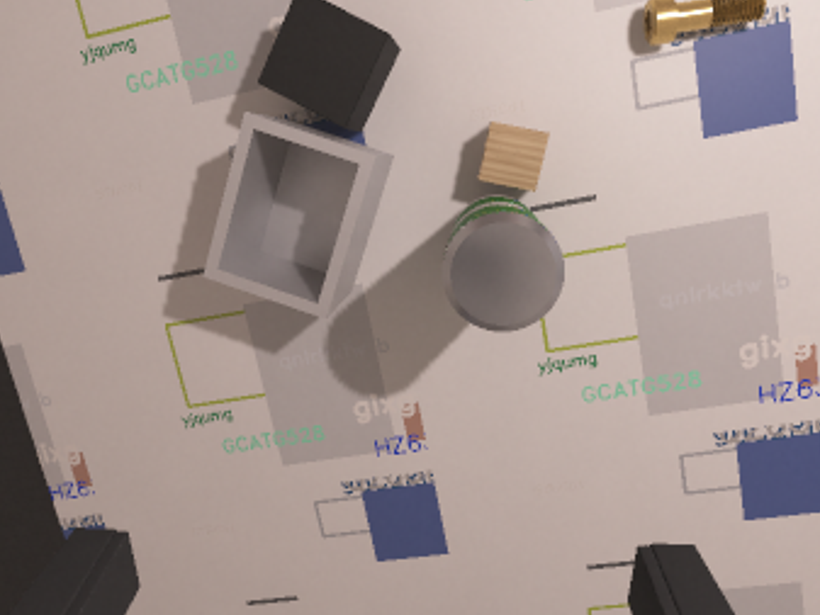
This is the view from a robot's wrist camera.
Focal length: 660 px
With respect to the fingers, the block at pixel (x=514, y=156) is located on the right.
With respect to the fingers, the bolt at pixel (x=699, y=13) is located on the right.
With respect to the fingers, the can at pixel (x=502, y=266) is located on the right.
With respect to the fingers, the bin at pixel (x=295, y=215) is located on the left.
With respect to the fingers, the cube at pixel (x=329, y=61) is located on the left.
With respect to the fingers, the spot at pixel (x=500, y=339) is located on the right.
